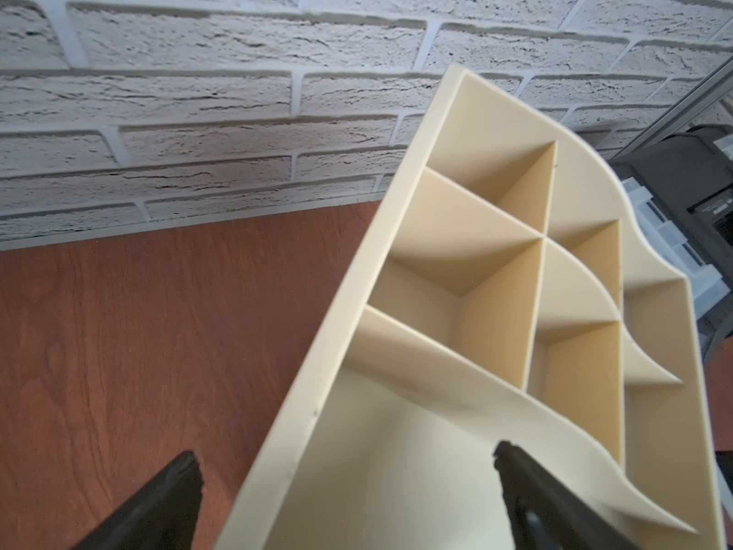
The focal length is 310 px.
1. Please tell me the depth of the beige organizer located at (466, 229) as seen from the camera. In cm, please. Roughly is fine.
14 centimeters
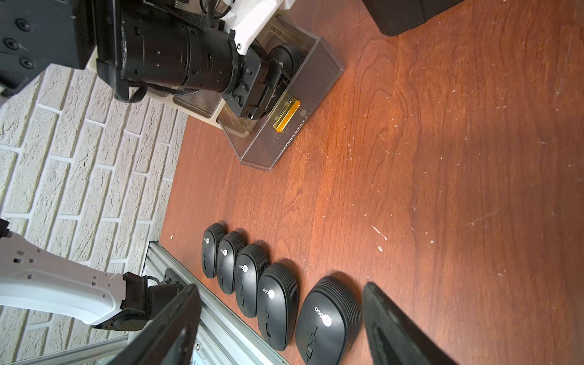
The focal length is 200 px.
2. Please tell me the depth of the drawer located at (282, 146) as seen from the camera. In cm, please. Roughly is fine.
33 centimeters
